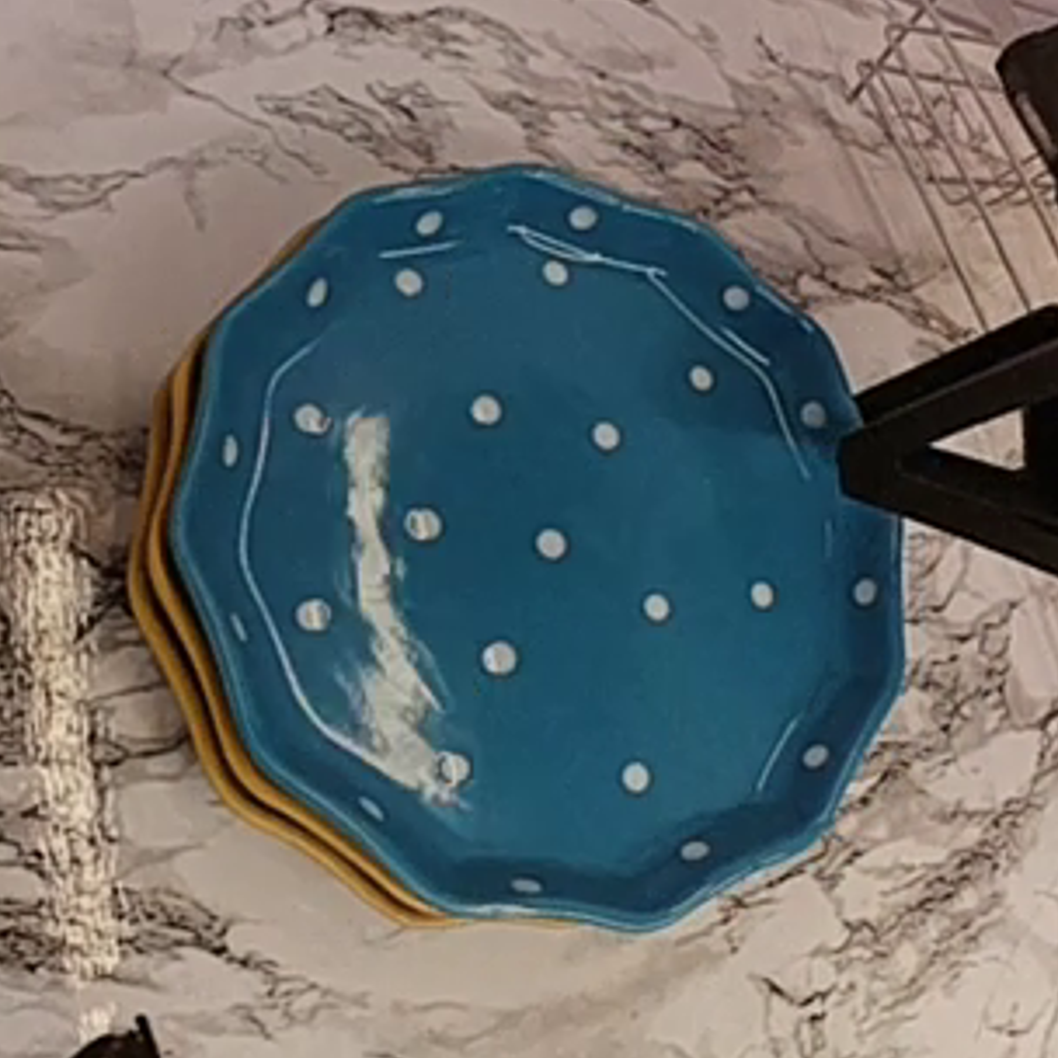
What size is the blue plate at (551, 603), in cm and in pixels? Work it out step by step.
True size ≈ 19.3 cm
Edge pixels: (402, 190), (679, 915)
Apparent size = sqrt((679 - 402)^2 + (915 - 190)^2) = 776 px
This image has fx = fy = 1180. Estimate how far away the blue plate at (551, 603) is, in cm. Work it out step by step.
Distance from the camera = focal length * true size / apparent size = 1180 * 19.3 / 776 = 29.3 cm
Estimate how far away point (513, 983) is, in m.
0.296
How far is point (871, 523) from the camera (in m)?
0.332
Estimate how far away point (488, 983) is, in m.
0.292
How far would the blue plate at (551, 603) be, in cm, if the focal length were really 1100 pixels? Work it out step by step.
Distance from the camera = focal length * true size / apparent size = 1100 * 19.3 / 776 = 27.4 cm
